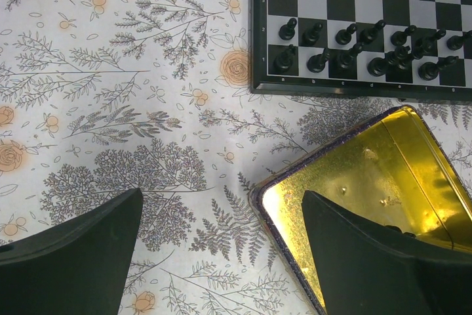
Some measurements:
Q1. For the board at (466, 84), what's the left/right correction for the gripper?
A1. 10.4 inches to the right

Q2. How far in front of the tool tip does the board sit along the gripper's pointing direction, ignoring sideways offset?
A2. 7.0 inches

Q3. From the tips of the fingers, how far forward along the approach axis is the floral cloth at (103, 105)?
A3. 5.4 inches

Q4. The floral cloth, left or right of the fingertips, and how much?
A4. 4.7 inches to the left

